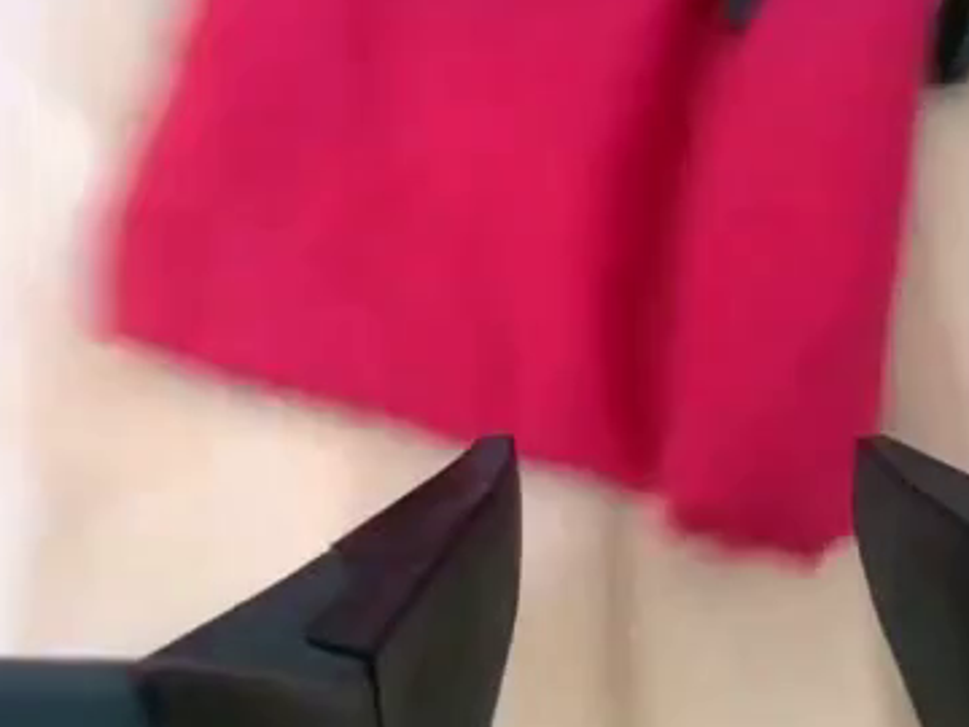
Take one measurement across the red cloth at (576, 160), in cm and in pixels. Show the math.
Actual size ≈ 14.5 cm
Edge pixels: (167, 103), (900, 205)
Size in the image = √((900 - 167)² + (205 - 103)²) = 740 px
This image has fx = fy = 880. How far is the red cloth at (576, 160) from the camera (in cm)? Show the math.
Depth = focal length · actual size / size in the image = 880 · 14.5 / 740 = 17.2 cm
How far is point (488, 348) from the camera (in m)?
0.164
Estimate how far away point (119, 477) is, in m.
0.164
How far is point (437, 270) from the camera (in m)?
0.168
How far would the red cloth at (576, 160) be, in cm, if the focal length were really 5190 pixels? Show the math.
Depth = focal length · actual size / size in the image = 5190 · 14.5 / 740 = 101.7 cm
